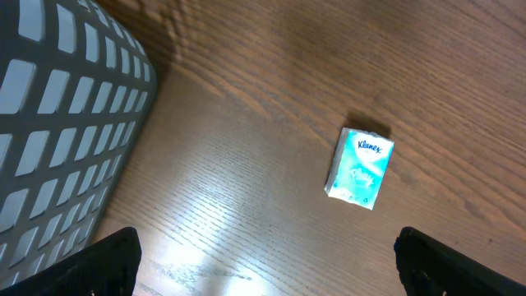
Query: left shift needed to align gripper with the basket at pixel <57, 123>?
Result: yes
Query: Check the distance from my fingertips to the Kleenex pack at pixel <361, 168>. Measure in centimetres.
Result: 20.5
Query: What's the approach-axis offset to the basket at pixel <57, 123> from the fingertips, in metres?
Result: 0.072
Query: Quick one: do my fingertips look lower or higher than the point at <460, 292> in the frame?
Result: higher
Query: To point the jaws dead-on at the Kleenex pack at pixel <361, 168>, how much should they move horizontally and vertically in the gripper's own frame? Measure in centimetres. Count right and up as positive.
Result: [9.9, -6.7]
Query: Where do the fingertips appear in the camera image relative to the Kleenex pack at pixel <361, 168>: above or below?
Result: below
